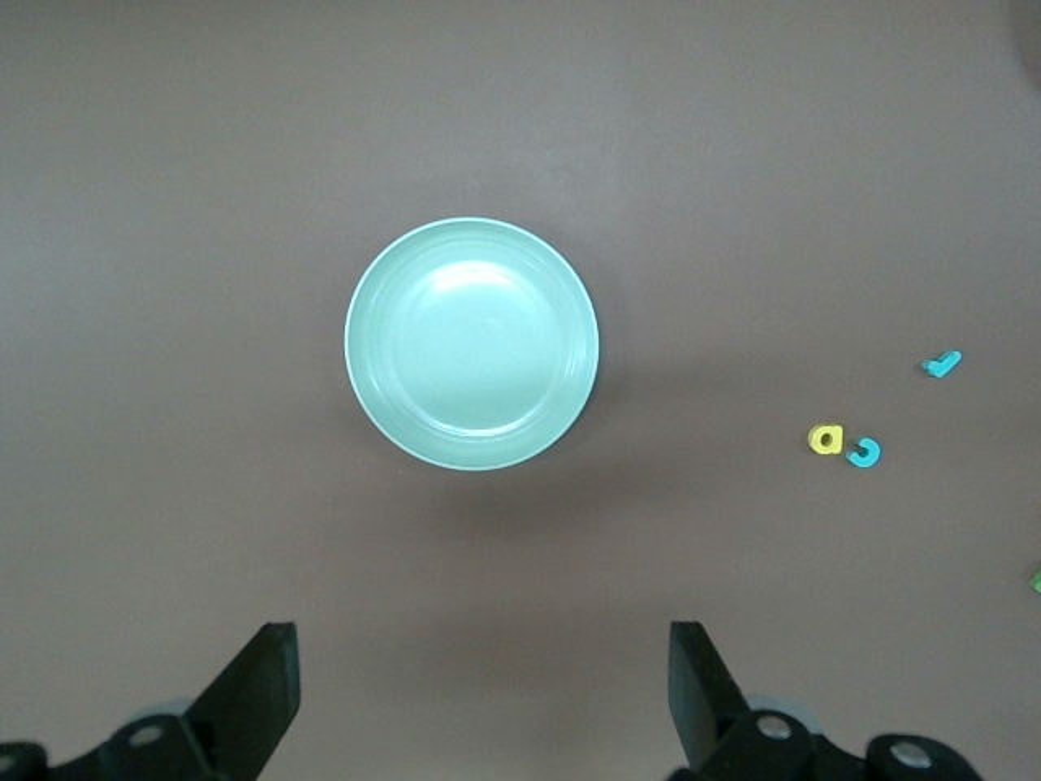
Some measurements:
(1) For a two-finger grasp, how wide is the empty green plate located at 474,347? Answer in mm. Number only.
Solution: 199
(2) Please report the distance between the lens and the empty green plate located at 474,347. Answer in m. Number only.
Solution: 0.508
